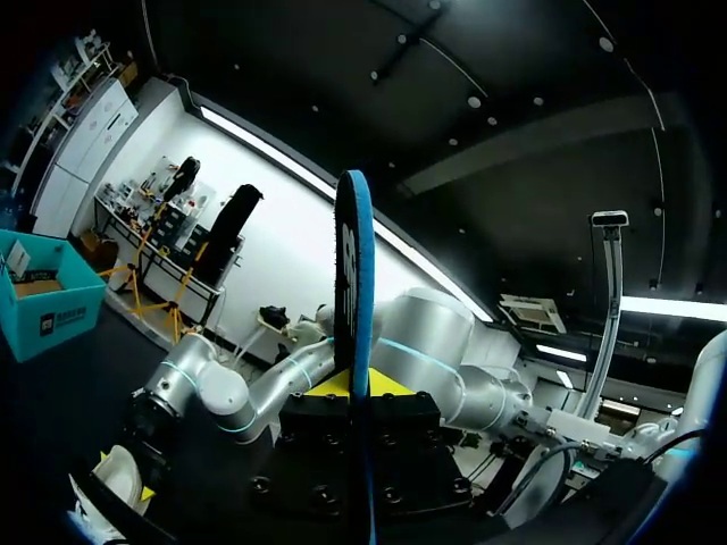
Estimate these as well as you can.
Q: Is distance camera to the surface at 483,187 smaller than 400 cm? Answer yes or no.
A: yes
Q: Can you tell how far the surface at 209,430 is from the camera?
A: ~45 cm
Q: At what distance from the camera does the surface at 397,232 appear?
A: ~331 cm
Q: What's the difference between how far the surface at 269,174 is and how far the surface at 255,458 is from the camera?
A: ~248 cm
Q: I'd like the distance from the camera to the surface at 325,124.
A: ~282 cm
